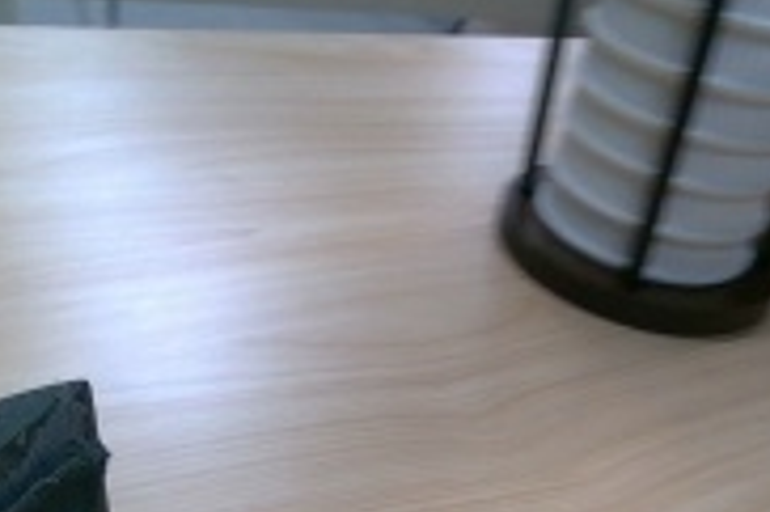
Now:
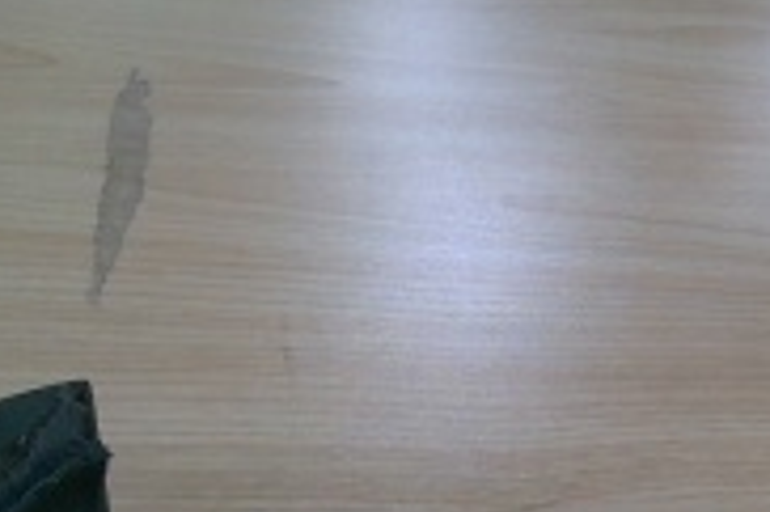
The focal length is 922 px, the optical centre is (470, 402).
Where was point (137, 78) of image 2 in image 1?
out of view
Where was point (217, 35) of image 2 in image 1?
out of view
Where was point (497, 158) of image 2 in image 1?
out of view
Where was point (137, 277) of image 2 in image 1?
out of view
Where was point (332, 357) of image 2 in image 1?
out of view
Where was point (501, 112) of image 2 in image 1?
out of view
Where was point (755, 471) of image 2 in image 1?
out of view
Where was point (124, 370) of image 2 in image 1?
out of view
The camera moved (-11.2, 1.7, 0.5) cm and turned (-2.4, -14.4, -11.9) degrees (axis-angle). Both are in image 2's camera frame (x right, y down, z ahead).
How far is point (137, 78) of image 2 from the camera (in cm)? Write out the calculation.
Same point in image 1: out of view, so can't triangulate
Estimated depth ≈ 23.3 cm
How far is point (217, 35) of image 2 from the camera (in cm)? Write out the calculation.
Same point in image 1: out of view, so can't triangulate
Estimated depth ≈ 25.8 cm
